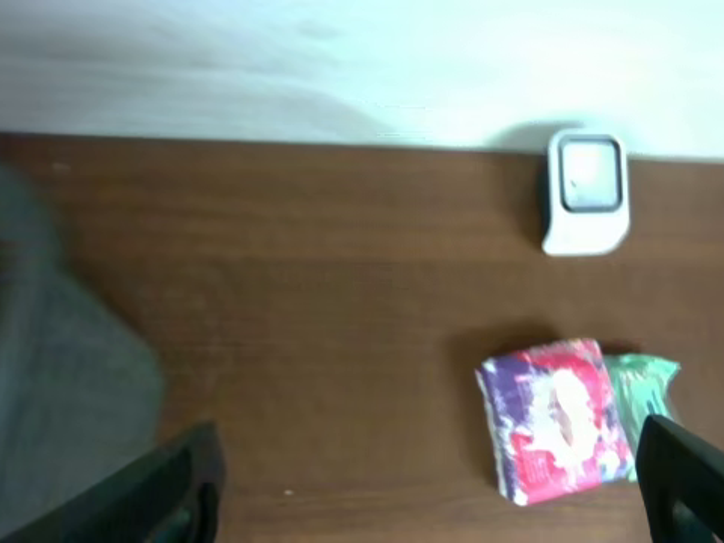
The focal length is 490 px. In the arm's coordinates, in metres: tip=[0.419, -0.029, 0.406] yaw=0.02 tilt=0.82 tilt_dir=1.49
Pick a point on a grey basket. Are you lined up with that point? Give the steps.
Grey basket: pixel (56, 376)
Going straight down, the gripper lands at: (384, 455)
Offset right in the picture ~ -0.205 m
Offset up in the picture ~ 0.040 m
Picture right, in the arm's axes = (cos(yaw), sin(yaw)) = (cos(0.02), sin(0.02)) = (1.000, 0.020)
Picture up, in the arm's axes = (-sin(yaw), cos(yaw)) = (-0.020, 1.000)
Move = offset right * picture right + offset up * picture up = -0.205 * (1.000, 0.020) + 0.040 * (-0.020, 1.000) = (-0.206, 0.036) m
New position = tip + move = (0.419, -0.029) + (-0.206, 0.036) = (0.213, 0.007) m
Distance to move = sqrt((-0.206)**2 + 0.036**2) = 0.209 m
Lined up (within 0.02 m)? 0.209 >= 0.02, so no
